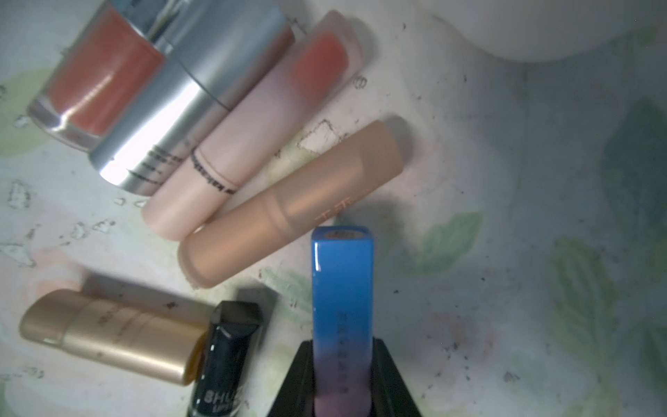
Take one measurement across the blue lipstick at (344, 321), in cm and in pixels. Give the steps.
Actual size ~ 1.8 cm
Edge pixels: (312, 321), (372, 321)
Apparent size = 372 - 312 = 60 px
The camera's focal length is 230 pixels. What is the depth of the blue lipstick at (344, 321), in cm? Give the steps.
Distance from the camera = focal length * actual size / apparent size = 230 * 1.8 / 60 = 6.9 cm
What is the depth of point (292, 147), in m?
0.094
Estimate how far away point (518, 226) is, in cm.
9.8
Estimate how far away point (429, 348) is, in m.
0.106
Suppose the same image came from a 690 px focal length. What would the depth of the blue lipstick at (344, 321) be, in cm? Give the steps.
Distance from the camera = focal length * actual size / apparent size = 690 * 1.8 / 60 = 20.7 cm
